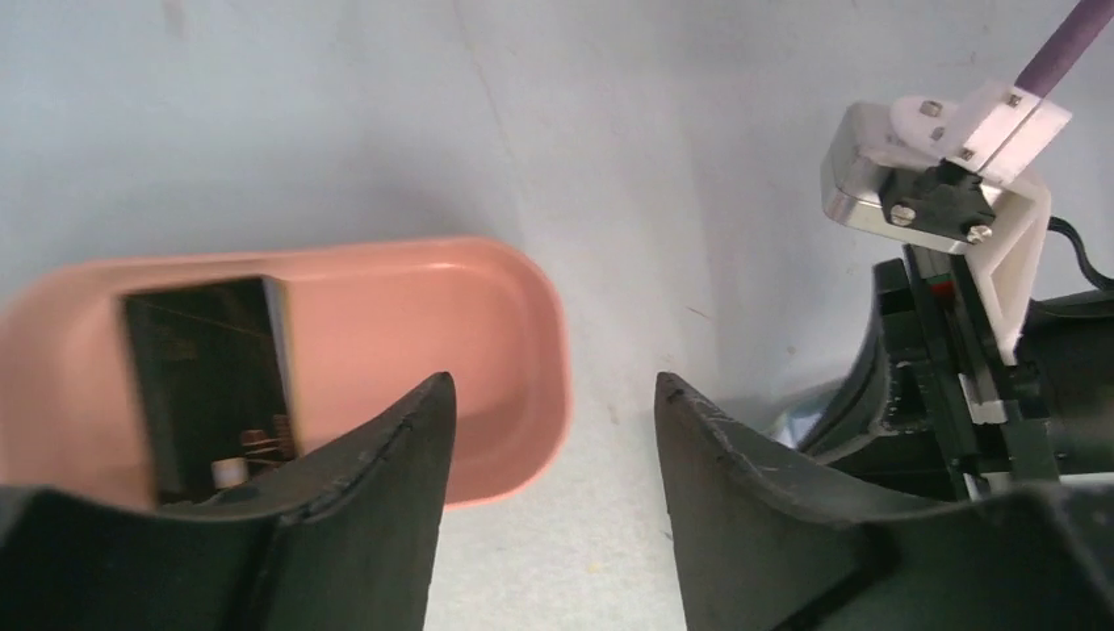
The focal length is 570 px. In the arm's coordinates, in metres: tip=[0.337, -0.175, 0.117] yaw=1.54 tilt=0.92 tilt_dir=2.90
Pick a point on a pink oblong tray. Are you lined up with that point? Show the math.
Pink oblong tray: at (526, 342)
Where the gripper would land if it went straight down: (490, 360)
Offset right in the picture ≈ 0.017 m
Offset up in the picture ≈ 0.009 m
Picture right, in the arm's axes = (cos(yaw), sin(yaw)) = (cos(1.54), sin(1.54)) = (0.031, 1.000)
Picture up, in the arm's axes = (-sin(yaw), cos(yaw)) = (-1.000, 0.031)
Move = offset right · picture right + offset up · picture up = 0.017 · (0.031, 1.000) + 0.009 · (-1.000, 0.031) = (-0.008, 0.017) m
Target = tip + move = (0.337, -0.175) + (-0.008, 0.017) = (0.329, -0.158) m
Length of the move = √((-0.008)² + 0.017²) = 0.019 m
Lined up (within 0.02 m)? 0.019 < 0.02, so yes
